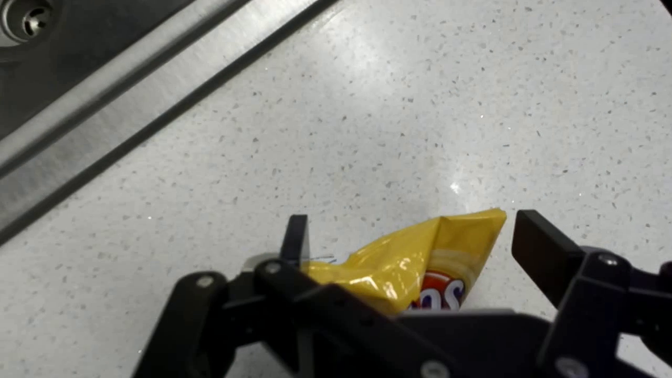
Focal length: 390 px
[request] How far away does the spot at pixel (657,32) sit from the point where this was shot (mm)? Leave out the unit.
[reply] 250
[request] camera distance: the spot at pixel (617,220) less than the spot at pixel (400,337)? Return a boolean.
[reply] false
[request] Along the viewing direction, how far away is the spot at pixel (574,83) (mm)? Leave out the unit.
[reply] 246
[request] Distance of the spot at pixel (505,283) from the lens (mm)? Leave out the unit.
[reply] 238
